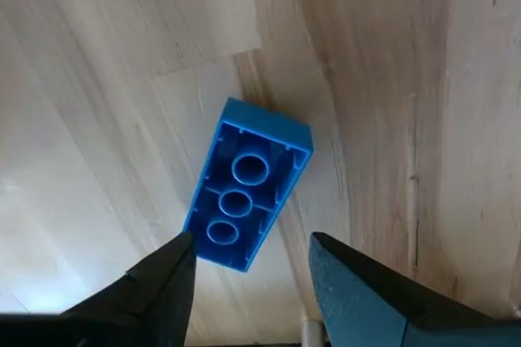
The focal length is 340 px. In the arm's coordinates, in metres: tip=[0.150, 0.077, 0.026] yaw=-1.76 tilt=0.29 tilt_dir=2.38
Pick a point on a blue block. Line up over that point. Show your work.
Blue block: pixel (246, 182)
Where the gripper would land: (263, 209)
Offset right in the picture ≈ -0.007 m
Offset up in the picture ≈ 0.012 m
Picture right, in the arm's axes = (cos(yaw), sin(yaw)) = (cos(-1.76), sin(-1.76)) = (-0.188, -0.982)
Picture up, in the arm's axes = (-sin(yaw), cos(yaw)) = (0.982, -0.188)
Move = offset right * picture right + offset up * picture up = -0.007 * (-0.188, -0.982) + 0.012 * (0.982, -0.188) = (0.013, 0.005) m
Target = tip + move = (0.150, 0.077) + (0.013, 0.005) = (0.163, 0.082) m
Length of the move = sqrt(0.013^2 + 0.005^2) = 0.014 m
Lined up before moving (within 0.02 m)? 0.014 < 0.02, so yes
